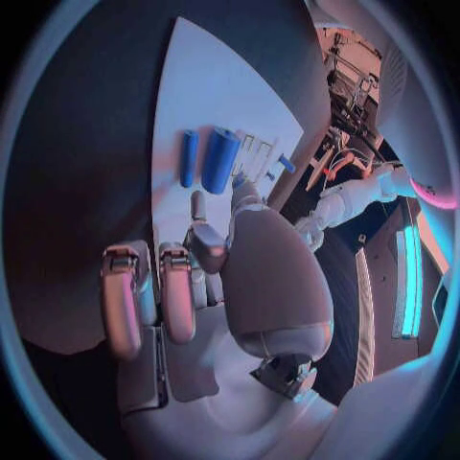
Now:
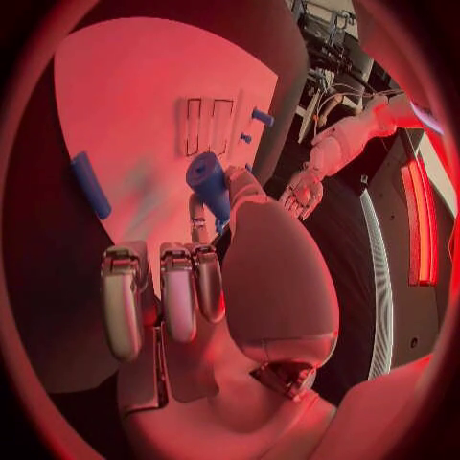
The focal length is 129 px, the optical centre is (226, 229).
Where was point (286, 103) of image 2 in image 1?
[304, 154]
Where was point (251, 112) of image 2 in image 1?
[279, 157]
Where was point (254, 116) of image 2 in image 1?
[280, 160]
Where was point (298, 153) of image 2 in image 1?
[306, 201]
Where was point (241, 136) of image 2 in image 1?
[267, 173]
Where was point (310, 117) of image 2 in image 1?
[321, 169]
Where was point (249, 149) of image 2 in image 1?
[270, 185]
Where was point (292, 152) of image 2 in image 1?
[301, 199]
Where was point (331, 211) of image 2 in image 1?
[326, 262]
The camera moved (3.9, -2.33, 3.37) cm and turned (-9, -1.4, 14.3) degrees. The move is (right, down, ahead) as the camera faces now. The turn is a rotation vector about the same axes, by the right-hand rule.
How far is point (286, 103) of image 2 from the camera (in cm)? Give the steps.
Same point in image 1: (304, 154)
Lens distortion: too large to triangulate
Estimated depth ≈ 34.5 cm
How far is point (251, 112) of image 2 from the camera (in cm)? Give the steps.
Same point in image 1: (279, 157)
Lens distortion: too large to triangulate
Estimated depth ≈ 21.0 cm
